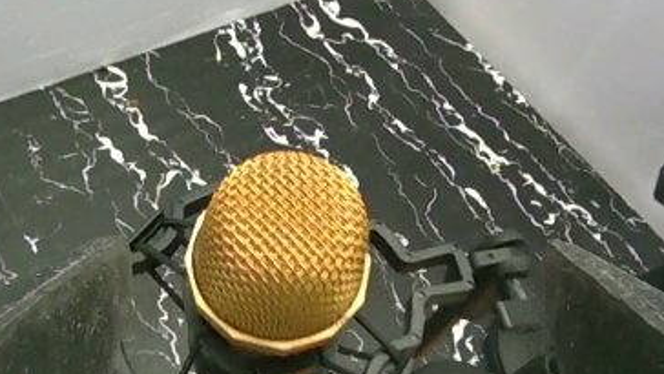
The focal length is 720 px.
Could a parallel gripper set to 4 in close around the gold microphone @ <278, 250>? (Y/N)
Y.
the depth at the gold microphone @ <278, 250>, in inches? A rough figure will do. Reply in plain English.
The picture puts the gold microphone @ <278, 250> at a depth of 7 in.
